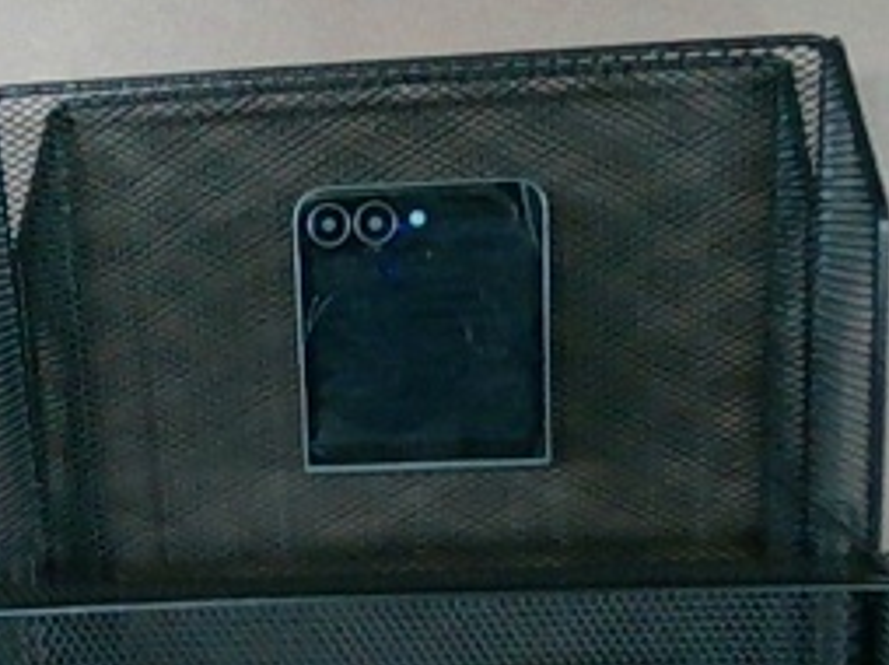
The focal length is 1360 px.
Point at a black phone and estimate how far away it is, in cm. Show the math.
Pixel: (421, 281)
Edges: (420, 182), (429, 465)
Apparent size = √((429 − 420)² + (465 − 182)²) = 283 px
Physical size ≈ 8.1 cm
Distance from the camera = focal length × physical size / apparent size = 1360 × 8.1 / 283 = 38.9 cm
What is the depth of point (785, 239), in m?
0.45
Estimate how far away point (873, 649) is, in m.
0.35
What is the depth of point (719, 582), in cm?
33.3
